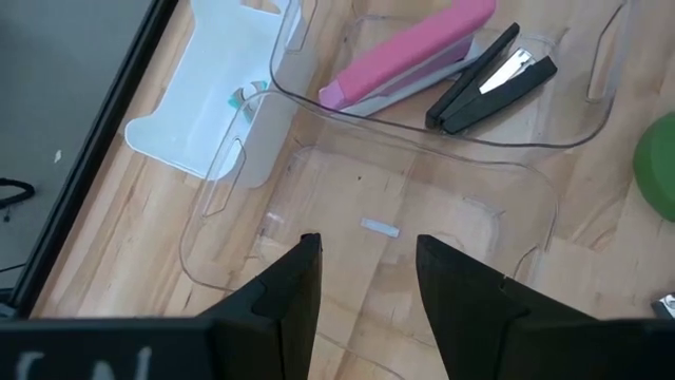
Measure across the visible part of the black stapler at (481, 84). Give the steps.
Actual span ≈ 5.5 cm
Edges: (466, 69), (504, 108)
Span in the image = √((504 − 466)² + (108 − 69)²) = 54 px
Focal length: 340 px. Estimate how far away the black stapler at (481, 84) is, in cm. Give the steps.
Depth = focal length × actual span / span in the image = 340 × 5.5 / 54 = 34.6 cm
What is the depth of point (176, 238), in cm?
40.6
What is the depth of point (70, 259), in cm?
43.6
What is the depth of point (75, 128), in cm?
167.3
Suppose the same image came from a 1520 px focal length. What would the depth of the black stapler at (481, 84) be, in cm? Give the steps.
Depth = focal length × actual span / span in the image = 1520 × 5.5 / 54 = 154.8 cm
